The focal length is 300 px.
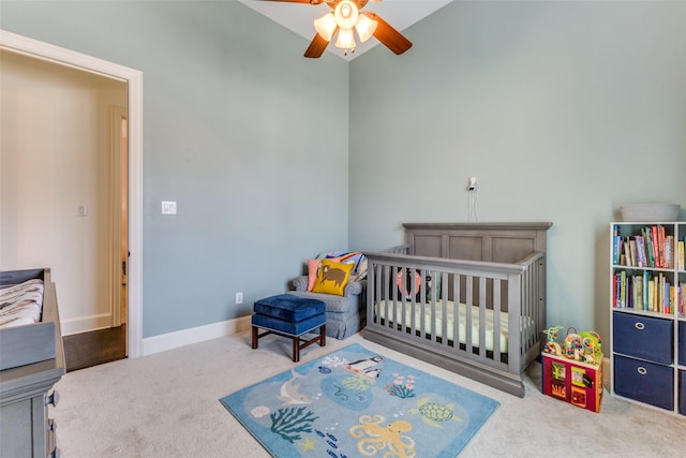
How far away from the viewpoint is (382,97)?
368 cm

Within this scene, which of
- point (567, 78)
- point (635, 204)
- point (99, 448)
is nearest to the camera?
point (99, 448)

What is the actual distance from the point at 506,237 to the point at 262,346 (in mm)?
2391

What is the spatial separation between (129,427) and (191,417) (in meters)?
0.31

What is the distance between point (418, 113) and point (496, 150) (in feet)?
3.27

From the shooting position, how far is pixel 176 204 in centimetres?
267

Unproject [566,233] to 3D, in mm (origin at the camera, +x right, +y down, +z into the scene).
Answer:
(1761, 34, 2340)

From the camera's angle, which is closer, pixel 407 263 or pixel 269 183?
pixel 407 263

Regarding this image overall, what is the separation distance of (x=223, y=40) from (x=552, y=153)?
318cm

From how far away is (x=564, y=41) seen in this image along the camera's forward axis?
232 cm

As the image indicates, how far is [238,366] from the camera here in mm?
2326

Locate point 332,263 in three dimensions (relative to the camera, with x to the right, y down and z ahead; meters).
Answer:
(-0.11, 0.37, 3.18)

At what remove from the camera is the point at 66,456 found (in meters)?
1.42

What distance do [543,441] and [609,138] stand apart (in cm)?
205

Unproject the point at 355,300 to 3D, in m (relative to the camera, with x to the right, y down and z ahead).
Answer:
(0.13, 0.74, 3.06)

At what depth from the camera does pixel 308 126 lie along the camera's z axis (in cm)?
367

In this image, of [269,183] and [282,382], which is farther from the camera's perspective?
[269,183]

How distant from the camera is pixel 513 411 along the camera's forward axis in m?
1.78

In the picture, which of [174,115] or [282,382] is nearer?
[282,382]

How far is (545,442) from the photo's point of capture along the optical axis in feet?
5.03

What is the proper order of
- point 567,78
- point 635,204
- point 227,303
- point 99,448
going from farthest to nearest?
point 227,303, point 567,78, point 635,204, point 99,448

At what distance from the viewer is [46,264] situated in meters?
2.89

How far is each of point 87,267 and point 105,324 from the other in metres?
0.65
